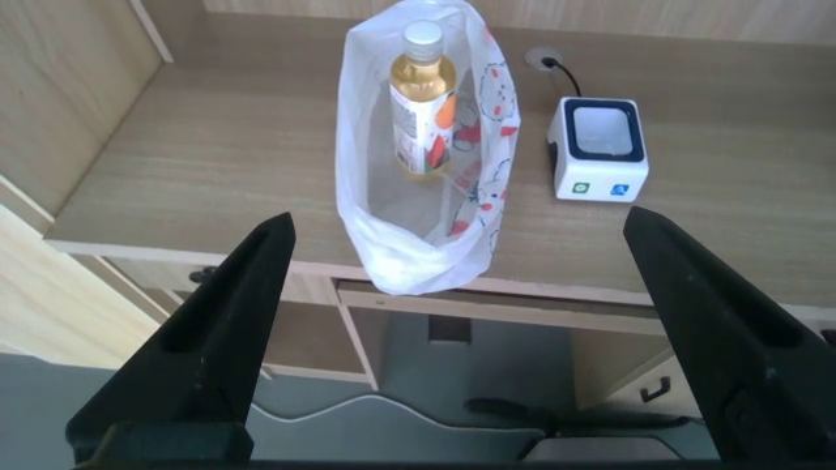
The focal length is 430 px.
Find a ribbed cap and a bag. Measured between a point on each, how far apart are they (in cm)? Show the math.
Ribbed cap: pixel (422, 33), depth ≈ 38.3 cm
Bag: pixel (439, 252), depth ≈ 37.4 cm
Offset in the image plane ≈ 19.6 cm
Depth offset = 38.3 - 37.4 = 0.9 cm
Straight-line distance = √(offset in the image plane² + depth offset²) = √(19.6² + 0.9²) = 19.6 cm
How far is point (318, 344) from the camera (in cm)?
99.1
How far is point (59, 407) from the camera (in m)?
1.066
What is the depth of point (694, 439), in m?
1.020
